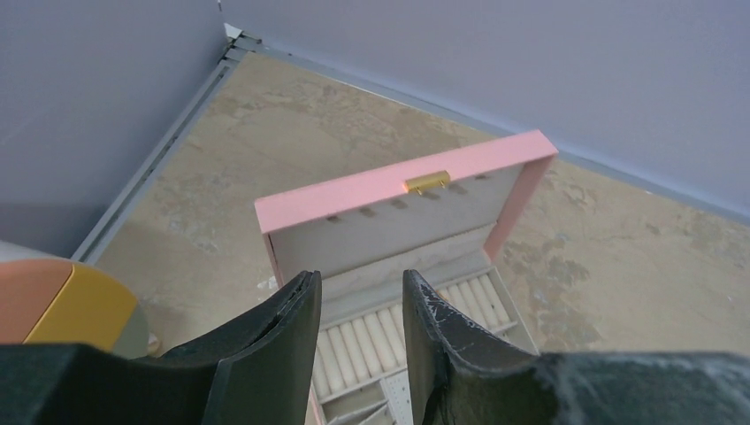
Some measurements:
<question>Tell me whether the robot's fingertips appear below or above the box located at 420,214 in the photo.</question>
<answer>below</answer>
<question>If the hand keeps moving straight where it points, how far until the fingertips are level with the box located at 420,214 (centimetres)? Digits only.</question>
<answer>12.6</answer>
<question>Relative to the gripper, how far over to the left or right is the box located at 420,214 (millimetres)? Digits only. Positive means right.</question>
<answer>40</answer>
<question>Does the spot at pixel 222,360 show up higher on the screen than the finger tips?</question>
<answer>no</answer>
